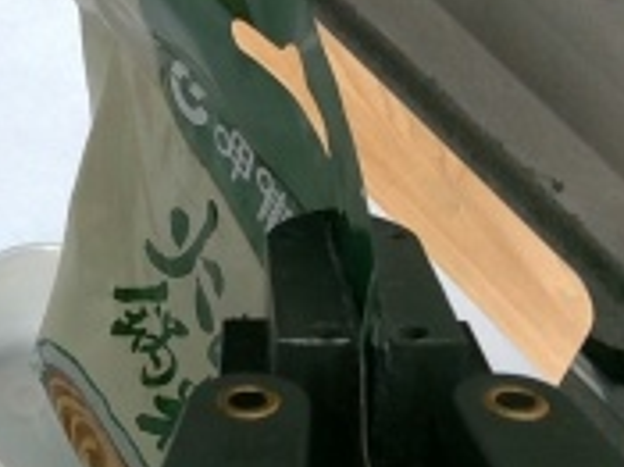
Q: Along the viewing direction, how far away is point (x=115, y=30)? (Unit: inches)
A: 5.4 in
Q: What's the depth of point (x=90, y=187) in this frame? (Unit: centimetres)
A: 16.4 cm
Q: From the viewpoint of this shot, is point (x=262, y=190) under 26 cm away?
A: Yep
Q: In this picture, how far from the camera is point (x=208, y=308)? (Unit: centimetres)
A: 14.2 cm
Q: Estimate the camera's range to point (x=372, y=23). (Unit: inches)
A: 57.2 in
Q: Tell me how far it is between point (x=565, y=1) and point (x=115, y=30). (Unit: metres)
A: 1.837 m
